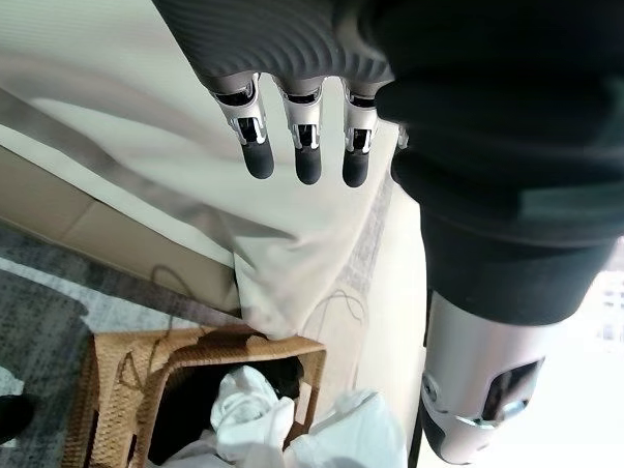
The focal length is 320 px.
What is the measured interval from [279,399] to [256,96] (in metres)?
0.599

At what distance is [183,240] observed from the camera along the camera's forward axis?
409 mm

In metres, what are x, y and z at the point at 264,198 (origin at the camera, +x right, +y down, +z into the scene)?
(-0.051, -0.039, 0.352)

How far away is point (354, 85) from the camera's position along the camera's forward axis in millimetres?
112

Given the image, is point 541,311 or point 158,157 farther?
point 158,157

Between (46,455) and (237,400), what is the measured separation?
0.310 meters

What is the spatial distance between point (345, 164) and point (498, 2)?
4.99 inches

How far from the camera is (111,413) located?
472mm

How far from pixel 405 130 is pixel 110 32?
0.263m

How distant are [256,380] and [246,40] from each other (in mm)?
563

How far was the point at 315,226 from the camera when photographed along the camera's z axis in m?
0.402

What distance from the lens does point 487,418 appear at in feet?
0.211

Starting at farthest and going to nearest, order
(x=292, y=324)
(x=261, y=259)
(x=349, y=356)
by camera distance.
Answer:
(x=349, y=356)
(x=292, y=324)
(x=261, y=259)

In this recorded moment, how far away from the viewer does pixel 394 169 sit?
64 mm

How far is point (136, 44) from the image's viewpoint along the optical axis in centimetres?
24.2

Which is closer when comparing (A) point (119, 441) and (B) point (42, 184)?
(B) point (42, 184)

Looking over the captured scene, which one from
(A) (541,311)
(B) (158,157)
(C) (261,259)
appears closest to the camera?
(A) (541,311)

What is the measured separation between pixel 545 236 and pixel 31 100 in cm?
34.2

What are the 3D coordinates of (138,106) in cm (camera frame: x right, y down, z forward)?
(-13.9, -10.3, 27.0)

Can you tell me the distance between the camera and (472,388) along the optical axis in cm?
6.2

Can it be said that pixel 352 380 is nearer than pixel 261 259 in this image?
No

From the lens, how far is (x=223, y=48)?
0.080 meters

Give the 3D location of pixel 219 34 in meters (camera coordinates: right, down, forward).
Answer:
(-0.020, -0.044, 0.075)
